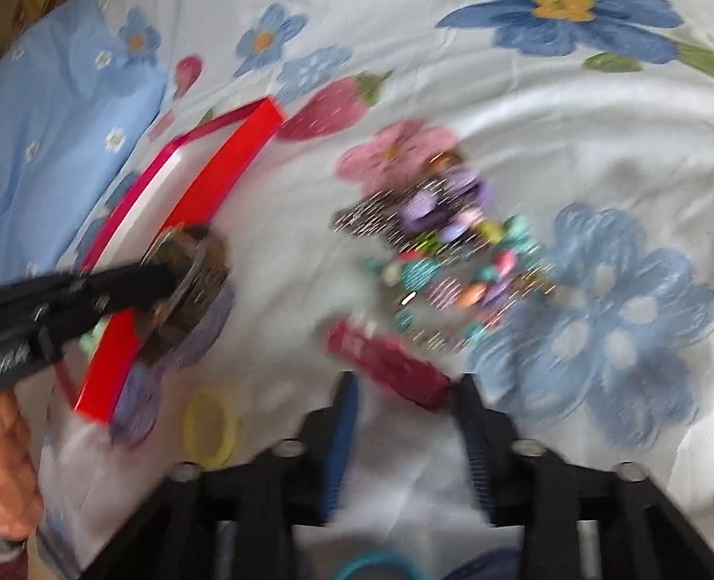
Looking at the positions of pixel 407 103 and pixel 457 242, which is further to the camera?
pixel 407 103

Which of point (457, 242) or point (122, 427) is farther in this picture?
point (122, 427)

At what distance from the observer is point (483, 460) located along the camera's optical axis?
7.4 cm

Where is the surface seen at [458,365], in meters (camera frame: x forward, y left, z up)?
(0.131, -0.039, -0.030)

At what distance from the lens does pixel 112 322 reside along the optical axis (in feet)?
0.607

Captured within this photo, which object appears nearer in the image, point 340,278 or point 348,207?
point 340,278

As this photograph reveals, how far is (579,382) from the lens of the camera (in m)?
0.106

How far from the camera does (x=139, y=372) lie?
206 millimetres

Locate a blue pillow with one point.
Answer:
(54,128)

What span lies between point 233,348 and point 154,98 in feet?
2.414

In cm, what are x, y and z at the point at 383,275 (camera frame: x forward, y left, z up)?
(16.5, -1.2, 0.7)

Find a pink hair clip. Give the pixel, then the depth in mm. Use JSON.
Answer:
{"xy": [386, 357], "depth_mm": 137}

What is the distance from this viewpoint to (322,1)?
1.265 feet

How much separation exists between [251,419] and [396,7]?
486 millimetres

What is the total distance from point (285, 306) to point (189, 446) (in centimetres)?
9.1

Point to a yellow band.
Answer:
(210, 428)

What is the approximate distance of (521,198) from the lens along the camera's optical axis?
15.8 cm

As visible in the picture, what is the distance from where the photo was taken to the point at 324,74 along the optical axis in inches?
14.26

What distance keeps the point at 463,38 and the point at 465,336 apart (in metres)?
0.316

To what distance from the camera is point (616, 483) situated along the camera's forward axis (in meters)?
0.056
